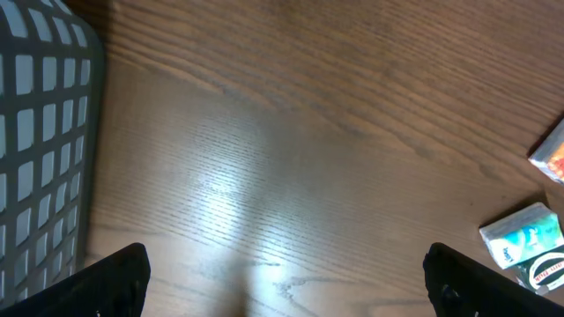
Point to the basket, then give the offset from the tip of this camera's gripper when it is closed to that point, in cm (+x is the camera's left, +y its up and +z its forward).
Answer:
[36, 132], offset (16.6, 5.2, 9.6)

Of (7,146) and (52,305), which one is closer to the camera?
(52,305)

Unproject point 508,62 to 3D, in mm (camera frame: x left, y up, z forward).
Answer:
(-235, 101, 297)

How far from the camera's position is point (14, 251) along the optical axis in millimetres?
197

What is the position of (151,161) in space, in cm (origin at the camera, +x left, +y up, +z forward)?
(14.2, -0.2, 30.7)

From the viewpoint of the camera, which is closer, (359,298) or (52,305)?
(52,305)

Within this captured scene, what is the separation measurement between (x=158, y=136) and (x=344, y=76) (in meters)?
0.203

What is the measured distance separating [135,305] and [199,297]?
309mm

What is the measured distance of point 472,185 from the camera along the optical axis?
33.8 cm

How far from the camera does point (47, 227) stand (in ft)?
0.766

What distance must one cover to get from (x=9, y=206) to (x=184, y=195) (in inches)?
6.09

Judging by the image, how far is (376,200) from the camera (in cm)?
33.7

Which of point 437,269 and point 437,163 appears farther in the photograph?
point 437,163

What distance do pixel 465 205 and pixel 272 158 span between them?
0.243 meters

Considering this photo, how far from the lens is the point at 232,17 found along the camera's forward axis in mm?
270

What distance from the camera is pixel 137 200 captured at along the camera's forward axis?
0.319m

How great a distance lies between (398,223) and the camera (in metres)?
0.348

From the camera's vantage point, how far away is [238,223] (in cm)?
33.5
